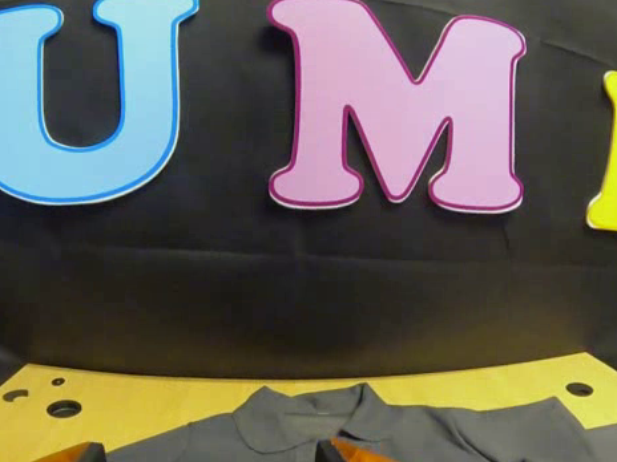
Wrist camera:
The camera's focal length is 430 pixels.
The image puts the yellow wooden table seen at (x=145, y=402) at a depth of five hundred twenty-seven millimetres.
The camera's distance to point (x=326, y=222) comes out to five hundred forty-nine millimetres.
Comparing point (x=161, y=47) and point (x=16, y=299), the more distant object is point (x=16, y=299).
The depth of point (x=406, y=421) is five hundred twenty-five millimetres.
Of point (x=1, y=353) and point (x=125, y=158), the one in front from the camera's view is point (x=125, y=158).
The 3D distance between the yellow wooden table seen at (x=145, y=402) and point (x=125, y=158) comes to three hundred eighty-seven millimetres.
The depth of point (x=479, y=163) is five hundred fifty millimetres.
